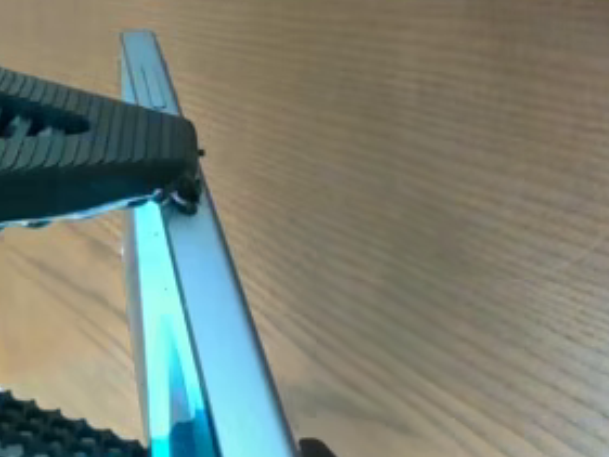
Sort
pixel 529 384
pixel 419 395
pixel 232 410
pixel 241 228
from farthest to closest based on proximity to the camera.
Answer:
1. pixel 241 228
2. pixel 419 395
3. pixel 529 384
4. pixel 232 410

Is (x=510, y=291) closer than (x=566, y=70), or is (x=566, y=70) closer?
(x=566, y=70)

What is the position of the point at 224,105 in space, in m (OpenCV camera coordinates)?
(-0.039, -0.059, 0.339)

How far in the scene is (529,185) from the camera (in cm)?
22.8

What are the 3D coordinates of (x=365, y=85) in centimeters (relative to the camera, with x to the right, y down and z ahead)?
(2.1, -5.3, 27.1)

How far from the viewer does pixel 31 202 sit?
8.1cm

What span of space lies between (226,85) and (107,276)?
0.634 ft

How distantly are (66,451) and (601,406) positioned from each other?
15.6 cm

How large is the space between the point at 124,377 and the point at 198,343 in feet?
1.361

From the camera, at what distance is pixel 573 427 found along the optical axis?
0.750 ft

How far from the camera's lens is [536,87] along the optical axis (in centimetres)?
22.3

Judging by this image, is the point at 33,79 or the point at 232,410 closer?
the point at 232,410

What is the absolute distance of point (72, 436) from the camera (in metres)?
0.143

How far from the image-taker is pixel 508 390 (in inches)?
9.59

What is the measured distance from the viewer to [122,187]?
0.088 m

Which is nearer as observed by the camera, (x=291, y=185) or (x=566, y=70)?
(x=566, y=70)

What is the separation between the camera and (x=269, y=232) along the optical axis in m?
0.326

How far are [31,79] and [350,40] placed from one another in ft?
0.624

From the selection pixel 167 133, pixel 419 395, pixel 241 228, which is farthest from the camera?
pixel 241 228

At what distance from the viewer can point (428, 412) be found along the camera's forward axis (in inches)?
10.63

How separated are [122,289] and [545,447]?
293 millimetres

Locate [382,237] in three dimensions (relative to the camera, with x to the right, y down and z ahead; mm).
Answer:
(28, 3, 276)
